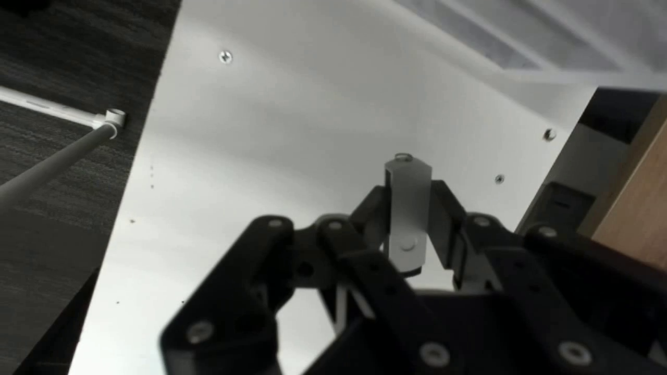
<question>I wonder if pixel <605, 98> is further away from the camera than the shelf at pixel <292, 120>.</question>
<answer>yes</answer>
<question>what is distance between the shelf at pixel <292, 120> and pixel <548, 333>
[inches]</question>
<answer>approx 8.4 inches</answer>
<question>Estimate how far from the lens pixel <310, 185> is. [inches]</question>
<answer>10.9 inches or so.</answer>
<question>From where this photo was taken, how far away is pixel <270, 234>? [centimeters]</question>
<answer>It's about 11.6 centimeters away.</answer>
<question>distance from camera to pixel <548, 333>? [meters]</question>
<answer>0.072 meters.</answer>
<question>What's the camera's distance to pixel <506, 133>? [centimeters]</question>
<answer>Looks like 29.5 centimeters.</answer>
